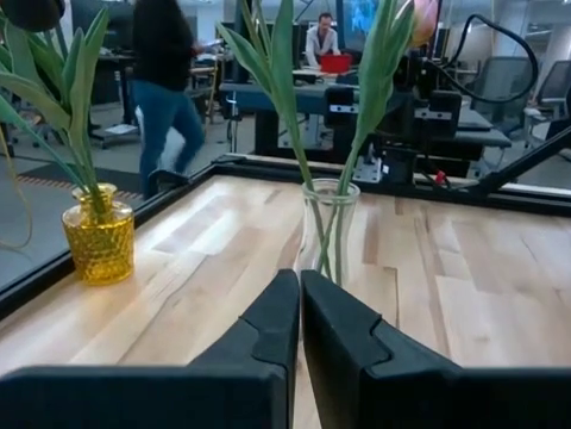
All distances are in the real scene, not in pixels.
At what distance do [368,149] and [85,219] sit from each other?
691 millimetres

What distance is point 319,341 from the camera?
0.082 m

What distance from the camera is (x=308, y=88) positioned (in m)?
1.093

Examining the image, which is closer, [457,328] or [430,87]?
[457,328]

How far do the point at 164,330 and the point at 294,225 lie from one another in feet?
0.918

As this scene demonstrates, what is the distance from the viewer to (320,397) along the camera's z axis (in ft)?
0.272

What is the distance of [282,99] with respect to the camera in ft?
0.905

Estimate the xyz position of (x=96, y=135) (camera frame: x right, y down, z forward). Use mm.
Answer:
(-2193, -918, 4353)

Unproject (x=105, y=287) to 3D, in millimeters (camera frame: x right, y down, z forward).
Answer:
(-193, 78, 401)

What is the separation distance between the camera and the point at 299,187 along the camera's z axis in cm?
74.4

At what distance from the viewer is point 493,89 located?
12.074ft

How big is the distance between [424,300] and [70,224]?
0.378 m

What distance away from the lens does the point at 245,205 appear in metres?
0.647

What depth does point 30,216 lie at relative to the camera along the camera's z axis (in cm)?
250.2

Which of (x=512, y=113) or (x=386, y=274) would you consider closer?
(x=386, y=274)

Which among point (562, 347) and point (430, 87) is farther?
point (430, 87)

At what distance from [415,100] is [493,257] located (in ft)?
0.765
